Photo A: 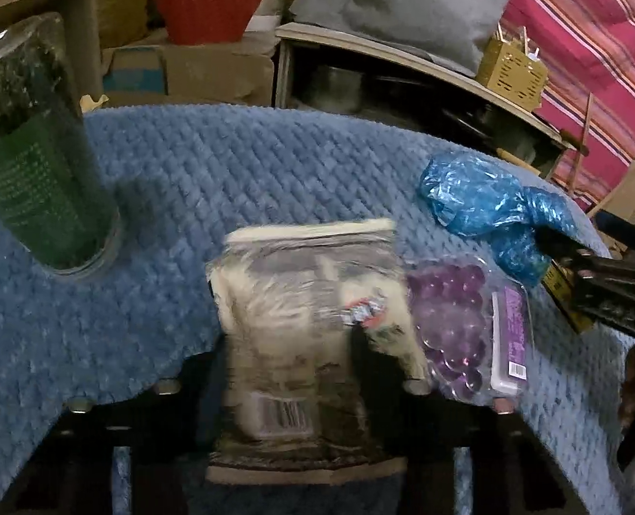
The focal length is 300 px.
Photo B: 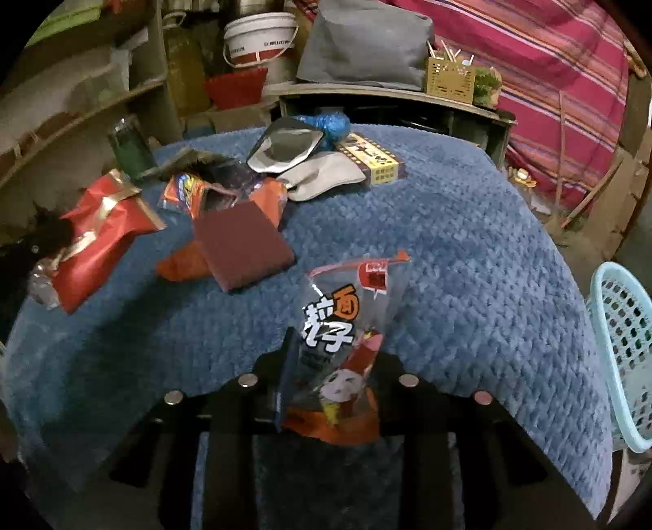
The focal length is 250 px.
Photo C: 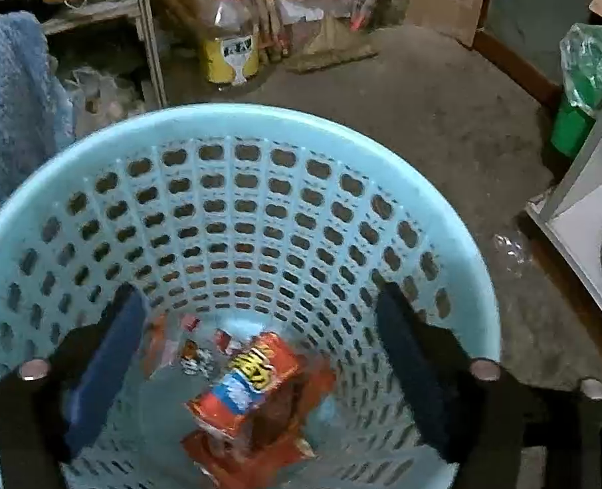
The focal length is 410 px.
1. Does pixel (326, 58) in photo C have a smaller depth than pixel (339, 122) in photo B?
no
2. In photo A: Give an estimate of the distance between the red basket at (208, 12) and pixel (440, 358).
604 millimetres
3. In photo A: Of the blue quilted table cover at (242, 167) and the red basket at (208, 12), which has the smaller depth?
the blue quilted table cover
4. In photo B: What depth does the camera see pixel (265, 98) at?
705 millimetres
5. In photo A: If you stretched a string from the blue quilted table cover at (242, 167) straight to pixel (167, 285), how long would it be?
96 millimetres
